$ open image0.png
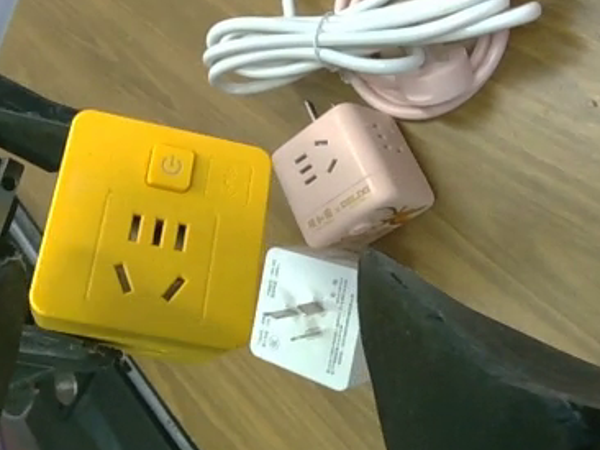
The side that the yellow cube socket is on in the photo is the left.
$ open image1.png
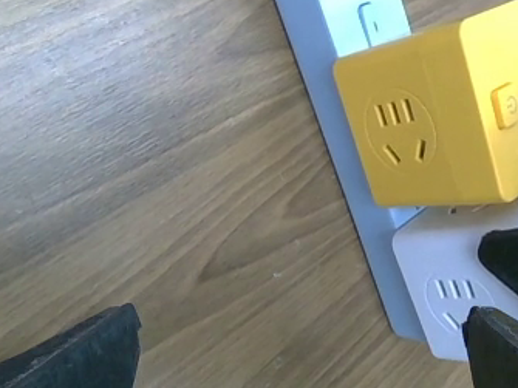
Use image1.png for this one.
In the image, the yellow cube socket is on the right.
